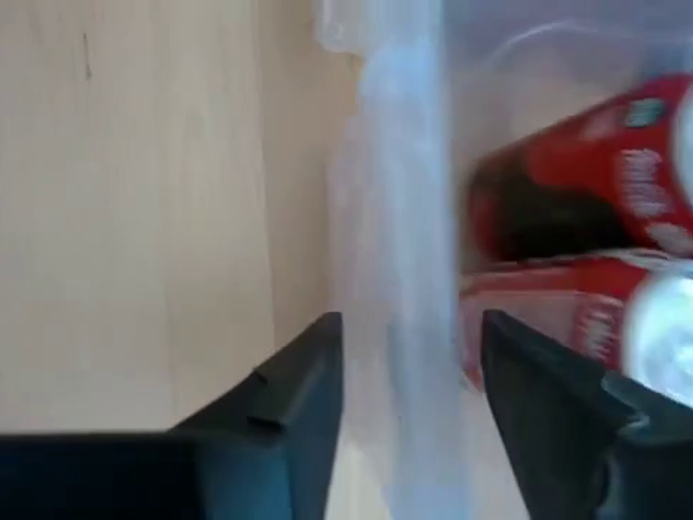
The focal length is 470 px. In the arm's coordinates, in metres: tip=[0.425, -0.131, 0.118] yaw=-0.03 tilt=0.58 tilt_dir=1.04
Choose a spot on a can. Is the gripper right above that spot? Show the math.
Can: at (686, 158)
Going straight down, the gripper lands at: (310, 333)
Error right in the image ≈ 0.091 m
Error up in the image ≈ 0.055 m
Image right, in the arm's axes = (cos(yaw), sin(yaw)) = (cos(-0.03), sin(-0.03)) = (1.000, -0.030)
Image up, in the arm's axes = (-sin(yaw), cos(yaw)) = (0.030, 1.000)
Move = error right × image right + error up × image up = 0.091 × (1.000, -0.030) + 0.055 × (0.030, 1.000) = (0.093, 0.052) m
New position = tip + move = (0.425, -0.131) + (0.093, 0.052) = (0.518, -0.079) m
Length of the move = √(0.093² + 0.052²) = 0.107 m
Lined up (within 0.02 m)? 0.107 ≥ 0.02, so no
